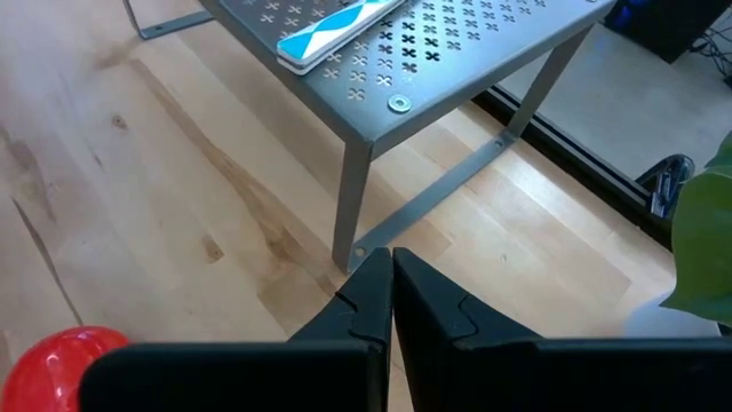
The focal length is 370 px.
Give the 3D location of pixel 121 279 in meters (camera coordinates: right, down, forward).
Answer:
(-0.153, 0.048, 0.234)

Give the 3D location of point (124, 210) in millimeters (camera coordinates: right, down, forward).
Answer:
(-168, 4, 259)

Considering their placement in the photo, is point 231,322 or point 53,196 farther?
point 53,196

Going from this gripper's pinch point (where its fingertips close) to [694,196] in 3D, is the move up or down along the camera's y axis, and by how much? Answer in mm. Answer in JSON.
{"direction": "up", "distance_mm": 21}

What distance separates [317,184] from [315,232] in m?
0.043

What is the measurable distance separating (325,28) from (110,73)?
0.272 metres

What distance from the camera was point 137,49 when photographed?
1.148ft

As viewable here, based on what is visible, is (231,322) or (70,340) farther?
(231,322)

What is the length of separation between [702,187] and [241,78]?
0.338m

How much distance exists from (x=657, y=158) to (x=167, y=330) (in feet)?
6.632

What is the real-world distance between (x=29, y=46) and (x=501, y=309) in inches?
18.02

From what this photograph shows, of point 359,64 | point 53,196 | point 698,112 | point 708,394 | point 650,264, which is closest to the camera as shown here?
point 708,394

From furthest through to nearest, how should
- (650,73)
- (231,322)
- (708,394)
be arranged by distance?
(650,73) → (231,322) → (708,394)

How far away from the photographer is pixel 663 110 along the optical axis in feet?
6.000

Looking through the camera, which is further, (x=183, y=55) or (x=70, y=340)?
(x=183, y=55)

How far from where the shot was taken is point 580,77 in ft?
6.235

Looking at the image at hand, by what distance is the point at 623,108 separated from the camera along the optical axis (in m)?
1.800

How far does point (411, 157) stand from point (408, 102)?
0.168 m

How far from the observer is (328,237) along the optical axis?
26.9 cm

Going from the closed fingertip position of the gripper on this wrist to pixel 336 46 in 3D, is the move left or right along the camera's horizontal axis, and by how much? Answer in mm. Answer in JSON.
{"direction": "left", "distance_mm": 22}

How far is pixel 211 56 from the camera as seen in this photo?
35.8cm

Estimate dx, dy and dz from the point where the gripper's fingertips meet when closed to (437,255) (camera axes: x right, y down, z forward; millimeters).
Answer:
(43, 19, 163)

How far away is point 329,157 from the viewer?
0.309 meters

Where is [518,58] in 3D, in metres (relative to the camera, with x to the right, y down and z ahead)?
(0.080, -0.075, 0.190)

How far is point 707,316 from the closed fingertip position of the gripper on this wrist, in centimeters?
10.2

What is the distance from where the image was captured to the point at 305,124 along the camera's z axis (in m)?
0.326

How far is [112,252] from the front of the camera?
9.54 inches
